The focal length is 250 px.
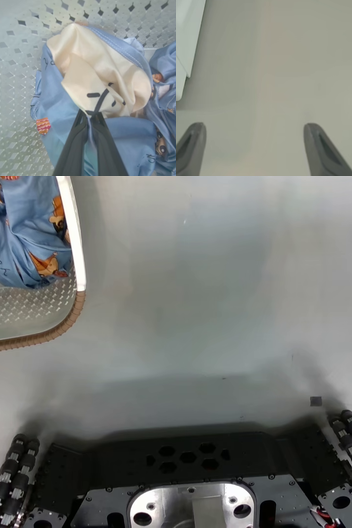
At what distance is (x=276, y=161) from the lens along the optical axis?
319mm

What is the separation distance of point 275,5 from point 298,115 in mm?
249

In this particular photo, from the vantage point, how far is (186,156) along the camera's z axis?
0.084 metres

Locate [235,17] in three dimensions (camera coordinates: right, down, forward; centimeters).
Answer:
(-5.6, -13.5, 50.5)

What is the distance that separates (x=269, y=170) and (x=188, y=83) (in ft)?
0.669

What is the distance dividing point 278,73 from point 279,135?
0.109 metres

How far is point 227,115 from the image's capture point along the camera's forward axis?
36.9 centimetres

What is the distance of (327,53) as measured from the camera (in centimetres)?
42.5

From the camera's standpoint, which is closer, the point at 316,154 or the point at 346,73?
the point at 316,154

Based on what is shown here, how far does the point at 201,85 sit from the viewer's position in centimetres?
41.0

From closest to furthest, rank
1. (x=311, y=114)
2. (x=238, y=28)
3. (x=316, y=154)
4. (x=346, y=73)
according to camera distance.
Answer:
(x=316, y=154) → (x=311, y=114) → (x=346, y=73) → (x=238, y=28)

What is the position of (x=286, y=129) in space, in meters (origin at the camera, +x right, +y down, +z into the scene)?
(0.030, 0.059, 0.347)

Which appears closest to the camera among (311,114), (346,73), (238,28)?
(311,114)

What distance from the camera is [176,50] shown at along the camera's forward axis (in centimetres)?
35.2

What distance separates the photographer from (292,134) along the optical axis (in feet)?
1.122

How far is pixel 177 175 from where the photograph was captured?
0.075 m

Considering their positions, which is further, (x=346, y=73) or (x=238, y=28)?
(x=238, y=28)

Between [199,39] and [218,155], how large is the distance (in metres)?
0.240

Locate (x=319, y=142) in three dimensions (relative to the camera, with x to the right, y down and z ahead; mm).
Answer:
(22, 22, 102)

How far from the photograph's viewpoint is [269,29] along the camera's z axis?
47.4 centimetres

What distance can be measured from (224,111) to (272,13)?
0.742ft

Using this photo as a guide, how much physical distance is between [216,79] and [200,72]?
3.4 centimetres
